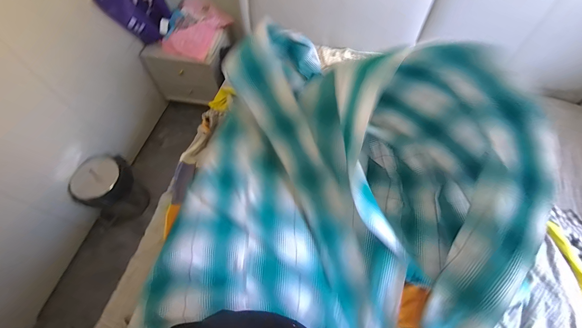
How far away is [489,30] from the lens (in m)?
1.137

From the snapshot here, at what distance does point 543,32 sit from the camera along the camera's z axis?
3.327 ft

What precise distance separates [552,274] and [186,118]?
1.754m

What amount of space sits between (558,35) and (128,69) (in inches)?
75.57

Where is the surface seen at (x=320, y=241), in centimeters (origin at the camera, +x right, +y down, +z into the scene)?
(9.3, 24.6, 83.8)

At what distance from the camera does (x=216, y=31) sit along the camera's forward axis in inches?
56.48

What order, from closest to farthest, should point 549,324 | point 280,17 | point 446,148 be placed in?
point 549,324
point 446,148
point 280,17

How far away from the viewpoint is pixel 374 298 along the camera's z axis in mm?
745

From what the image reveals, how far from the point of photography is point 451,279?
0.740m

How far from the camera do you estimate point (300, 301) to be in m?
0.752

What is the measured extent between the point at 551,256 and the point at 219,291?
0.924m

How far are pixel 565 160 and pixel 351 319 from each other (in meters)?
1.031

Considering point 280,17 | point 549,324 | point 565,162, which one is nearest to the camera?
point 549,324

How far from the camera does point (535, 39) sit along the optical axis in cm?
103.6

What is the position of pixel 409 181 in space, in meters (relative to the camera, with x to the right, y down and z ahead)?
(0.432, 0.064, 0.967)

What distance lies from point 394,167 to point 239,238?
628 millimetres

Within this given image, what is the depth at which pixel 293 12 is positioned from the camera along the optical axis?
4.373 feet

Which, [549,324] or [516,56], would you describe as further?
[516,56]

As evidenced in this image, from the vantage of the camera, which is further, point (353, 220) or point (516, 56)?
point (516, 56)

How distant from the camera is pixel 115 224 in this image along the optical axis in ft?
4.534

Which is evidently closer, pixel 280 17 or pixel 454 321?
pixel 454 321

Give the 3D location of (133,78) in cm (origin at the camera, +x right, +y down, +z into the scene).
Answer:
(-87.5, -47.2, 146.5)

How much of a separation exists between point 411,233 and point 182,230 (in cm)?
73.6
